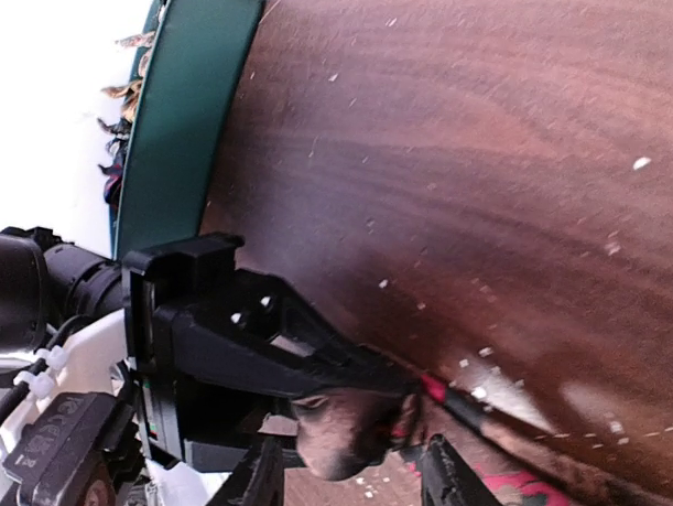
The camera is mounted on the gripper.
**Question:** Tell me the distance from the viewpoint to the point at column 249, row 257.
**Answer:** 26.2 cm

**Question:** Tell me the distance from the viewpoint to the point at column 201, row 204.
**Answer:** 34.5 cm

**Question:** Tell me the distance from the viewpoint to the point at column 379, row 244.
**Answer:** 16.1 cm

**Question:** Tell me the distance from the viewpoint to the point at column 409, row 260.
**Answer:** 14.7 cm

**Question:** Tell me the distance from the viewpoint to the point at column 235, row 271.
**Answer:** 16.6 cm

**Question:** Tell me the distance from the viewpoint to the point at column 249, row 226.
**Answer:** 26.4 cm

